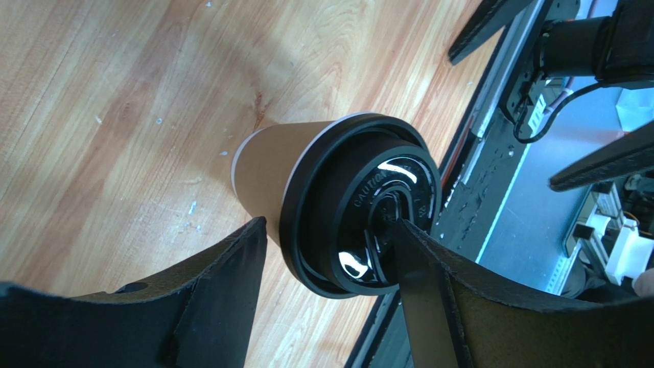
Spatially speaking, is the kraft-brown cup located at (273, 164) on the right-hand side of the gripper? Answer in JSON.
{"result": false}
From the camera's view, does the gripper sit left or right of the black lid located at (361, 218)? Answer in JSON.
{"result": "left"}
